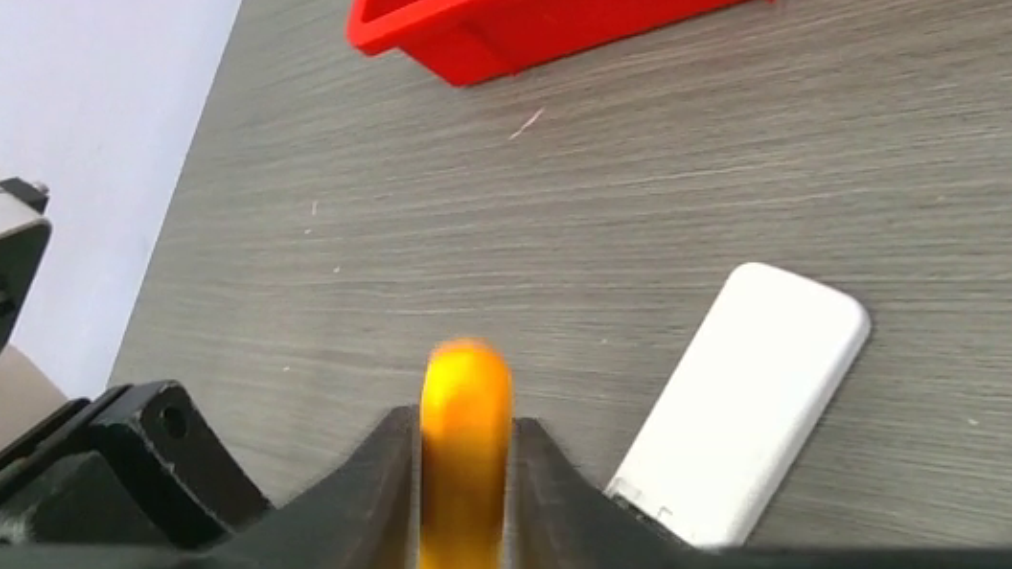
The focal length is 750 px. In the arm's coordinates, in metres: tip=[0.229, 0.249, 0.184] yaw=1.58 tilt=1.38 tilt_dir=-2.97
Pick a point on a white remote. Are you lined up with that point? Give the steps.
White remote: pixel (773, 349)
Spot straight below the gripper: (779, 546)
Offset right in the image ≈ 0.016 m
Offset up in the image ≈ 0.065 m
Image right, in the arm's axes = (cos(yaw), sin(yaw)) = (cos(1.58), sin(1.58)) = (-0.009, 1.000)
Image up, in the arm's axes = (-sin(yaw), cos(yaw)) = (-1.000, -0.009)
Move = offset right × image right + offset up × image up = 0.016 × (-0.009, 1.000) + 0.065 × (-1.000, -0.009) = (-0.065, 0.015) m
Target = tip + move = (0.229, 0.249) + (-0.065, 0.015) = (0.164, 0.264) m
Distance to move = √((-0.065)² + 0.015²) = 0.067 m
Lined up (within 0.02 m)? 0.067 ≥ 0.02, so no
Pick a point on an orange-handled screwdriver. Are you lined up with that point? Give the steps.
Orange-handled screwdriver: pixel (466, 387)
Spot straight below the gripper: (779, 546)
Offset right in the image ≈ 0.019 m, after correcting for the viewing angle (in raw pixels, the point is left of the landing spot)
Offset up in the image ≈ -0.002 m
Image right, in the arm's axes = (cos(yaw), sin(yaw)) = (cos(1.58), sin(1.58)) = (-0.009, 1.000)
Image up, in the arm's axes = (-sin(yaw), cos(yaw)) = (-1.000, -0.009)
Move = offset right × image right + offset up × image up = 0.019 × (-0.009, 1.000) + (-0.002) × (-1.000, -0.009) = (0.002, 0.019) m
Target = tip + move = (0.229, 0.249) + (0.002, 0.019) = (0.231, 0.268) m
Distance to move = √(0.002² + 0.019²) = 0.019 m
Lined up (within 0.02 m)? 0.019 < 0.02, so yes
